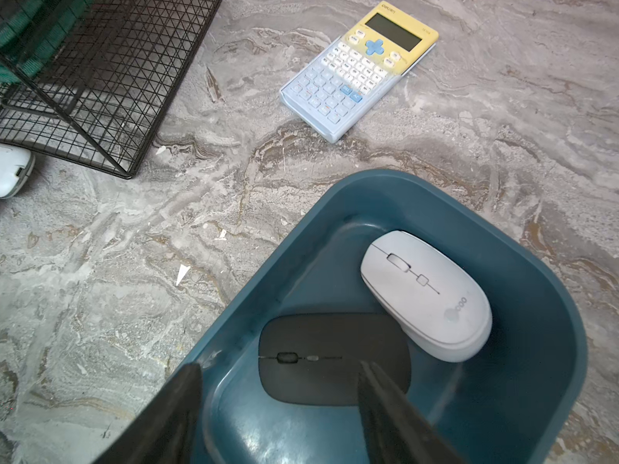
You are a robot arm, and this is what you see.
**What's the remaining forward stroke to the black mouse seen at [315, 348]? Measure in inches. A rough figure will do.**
3

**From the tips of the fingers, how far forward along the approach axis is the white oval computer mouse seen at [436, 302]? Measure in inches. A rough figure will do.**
3

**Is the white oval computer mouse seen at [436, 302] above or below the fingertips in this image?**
above

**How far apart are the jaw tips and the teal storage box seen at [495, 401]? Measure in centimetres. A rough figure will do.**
16

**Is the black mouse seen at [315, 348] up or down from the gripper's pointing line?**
down

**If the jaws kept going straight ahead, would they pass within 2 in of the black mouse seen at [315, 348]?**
no

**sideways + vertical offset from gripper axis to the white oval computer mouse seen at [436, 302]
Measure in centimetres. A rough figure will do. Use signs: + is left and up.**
[-11, -4]

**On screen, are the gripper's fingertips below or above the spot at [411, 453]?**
above

